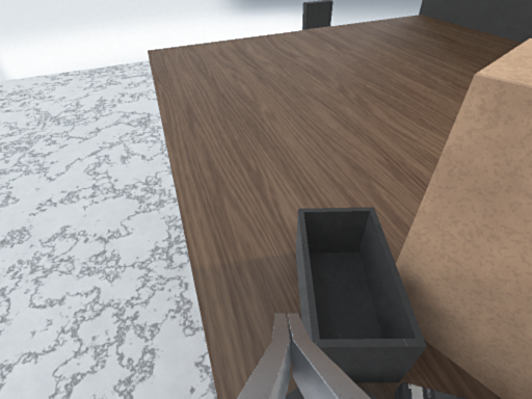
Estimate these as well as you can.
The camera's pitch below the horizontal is 42 deg.
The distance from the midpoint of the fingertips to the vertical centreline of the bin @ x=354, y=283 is 4.6 inches.
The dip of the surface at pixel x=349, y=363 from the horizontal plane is 90 deg.
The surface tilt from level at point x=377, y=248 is 89 deg.
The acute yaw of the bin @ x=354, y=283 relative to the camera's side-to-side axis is 90 deg.
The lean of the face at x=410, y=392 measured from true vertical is 90 deg.
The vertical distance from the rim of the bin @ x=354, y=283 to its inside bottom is 2.7 inches.
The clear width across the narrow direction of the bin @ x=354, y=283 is 2.7 inches.
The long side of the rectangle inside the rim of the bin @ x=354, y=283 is 5.2 inches.
